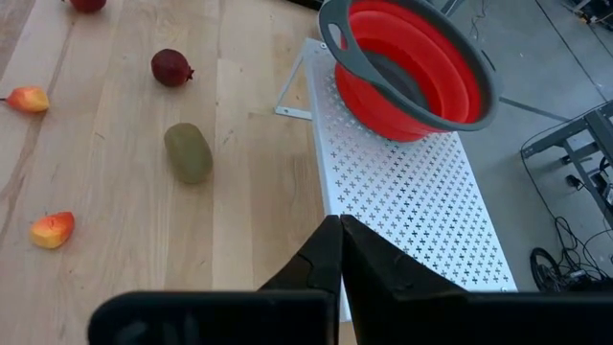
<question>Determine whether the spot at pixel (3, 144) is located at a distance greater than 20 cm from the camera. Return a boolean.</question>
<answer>True</answer>
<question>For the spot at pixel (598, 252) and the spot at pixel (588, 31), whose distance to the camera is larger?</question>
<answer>spot at pixel (588, 31)</answer>
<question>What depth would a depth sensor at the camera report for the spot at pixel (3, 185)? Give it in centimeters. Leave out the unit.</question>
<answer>30</answer>
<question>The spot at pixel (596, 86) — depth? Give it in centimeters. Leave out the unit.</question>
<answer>344</answer>
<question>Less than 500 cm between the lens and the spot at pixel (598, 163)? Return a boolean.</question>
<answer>True</answer>
